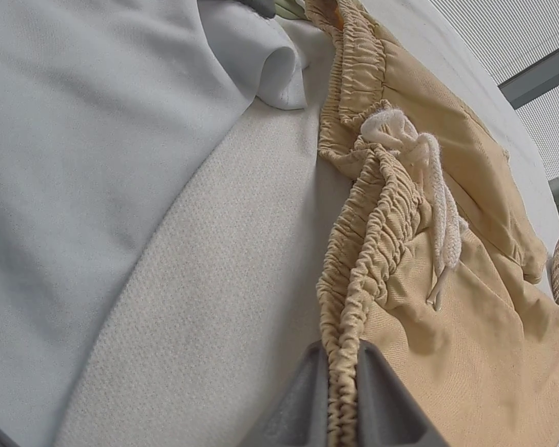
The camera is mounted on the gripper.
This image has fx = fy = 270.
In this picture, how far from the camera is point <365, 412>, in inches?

About 2.2 in.

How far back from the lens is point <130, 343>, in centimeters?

It's roughly 8.2 cm from the lens.

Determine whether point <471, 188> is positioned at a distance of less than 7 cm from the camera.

No

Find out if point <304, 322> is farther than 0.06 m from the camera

Yes

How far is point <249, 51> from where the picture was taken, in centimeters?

Roughly 10.6 cm.

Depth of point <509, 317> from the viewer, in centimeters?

Roughly 16.7 cm.

